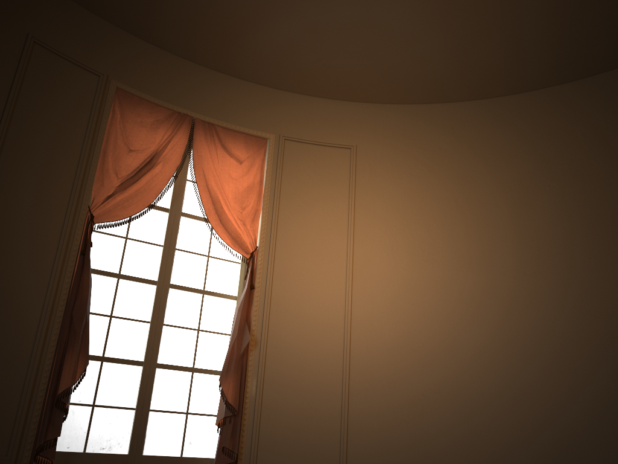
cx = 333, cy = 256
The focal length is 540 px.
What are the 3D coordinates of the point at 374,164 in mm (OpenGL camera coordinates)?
(370, 840, -4855)

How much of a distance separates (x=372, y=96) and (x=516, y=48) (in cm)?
131

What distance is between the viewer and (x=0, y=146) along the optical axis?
346 cm

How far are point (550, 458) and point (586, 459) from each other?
0.76 ft

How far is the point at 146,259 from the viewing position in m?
4.16

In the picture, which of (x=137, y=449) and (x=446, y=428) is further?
(x=446, y=428)

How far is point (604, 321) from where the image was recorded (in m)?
3.93

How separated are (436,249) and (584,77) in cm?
199

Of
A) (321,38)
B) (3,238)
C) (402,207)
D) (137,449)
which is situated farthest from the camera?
(402,207)

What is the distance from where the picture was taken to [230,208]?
4.43 meters

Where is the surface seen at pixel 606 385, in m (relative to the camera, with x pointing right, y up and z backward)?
(1.93, -0.91, -3.78)

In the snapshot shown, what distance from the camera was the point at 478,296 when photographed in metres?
4.32

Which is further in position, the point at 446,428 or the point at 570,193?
the point at 570,193

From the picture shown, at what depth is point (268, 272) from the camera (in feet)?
14.2

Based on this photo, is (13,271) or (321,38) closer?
(13,271)

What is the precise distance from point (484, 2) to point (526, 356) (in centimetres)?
265

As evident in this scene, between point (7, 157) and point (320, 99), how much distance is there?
2.66 metres

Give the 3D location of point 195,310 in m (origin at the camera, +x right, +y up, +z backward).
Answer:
(-1.10, -0.43, -4.24)

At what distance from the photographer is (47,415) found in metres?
3.24

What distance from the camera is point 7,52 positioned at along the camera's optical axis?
11.9 feet

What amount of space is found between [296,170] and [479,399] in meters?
2.43

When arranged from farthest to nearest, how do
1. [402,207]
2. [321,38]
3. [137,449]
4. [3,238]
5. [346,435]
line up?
1. [402,207]
2. [321,38]
3. [346,435]
4. [137,449]
5. [3,238]

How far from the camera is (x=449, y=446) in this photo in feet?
13.0
